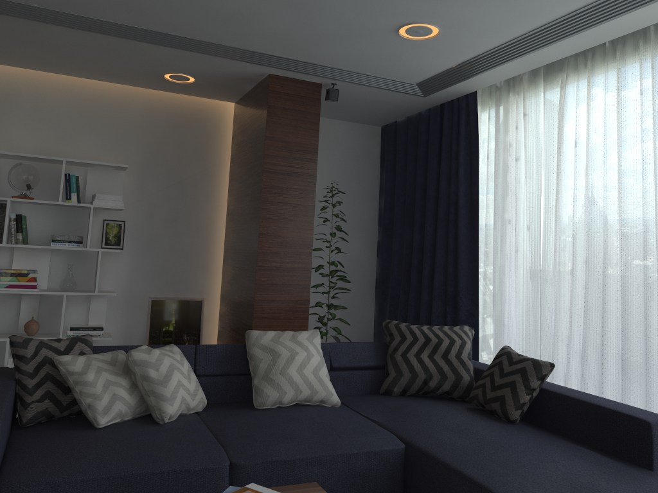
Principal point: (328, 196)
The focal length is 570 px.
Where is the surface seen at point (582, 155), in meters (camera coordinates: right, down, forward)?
(1.68, -0.27, 3.76)

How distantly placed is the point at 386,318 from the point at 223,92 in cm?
271

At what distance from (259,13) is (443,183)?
2329mm

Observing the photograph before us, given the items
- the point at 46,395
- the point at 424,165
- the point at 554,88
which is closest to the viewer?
the point at 46,395

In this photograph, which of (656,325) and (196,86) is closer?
(656,325)

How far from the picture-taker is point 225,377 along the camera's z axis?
3164 millimetres

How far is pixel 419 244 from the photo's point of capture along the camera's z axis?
5.23m

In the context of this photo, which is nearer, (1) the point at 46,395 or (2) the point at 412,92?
(1) the point at 46,395

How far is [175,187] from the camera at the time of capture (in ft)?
17.2

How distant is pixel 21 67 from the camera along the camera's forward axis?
184 inches

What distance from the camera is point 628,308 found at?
3310 mm

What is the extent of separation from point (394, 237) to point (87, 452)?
12.4 ft

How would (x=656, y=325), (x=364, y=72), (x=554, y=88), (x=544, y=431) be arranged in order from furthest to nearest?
(x=364, y=72) > (x=554, y=88) > (x=656, y=325) > (x=544, y=431)

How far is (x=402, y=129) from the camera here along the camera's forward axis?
18.6 ft

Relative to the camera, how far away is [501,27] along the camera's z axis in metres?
3.39

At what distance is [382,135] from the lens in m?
6.06

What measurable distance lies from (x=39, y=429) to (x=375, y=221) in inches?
156

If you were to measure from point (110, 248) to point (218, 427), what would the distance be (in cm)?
269

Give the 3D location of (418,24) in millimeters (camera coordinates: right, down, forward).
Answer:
(534, -1025, 3382)

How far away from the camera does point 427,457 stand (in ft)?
8.21

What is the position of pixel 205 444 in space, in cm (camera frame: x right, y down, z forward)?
(-53, 107, 244)

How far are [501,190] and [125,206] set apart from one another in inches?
127

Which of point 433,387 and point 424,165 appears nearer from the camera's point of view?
point 433,387
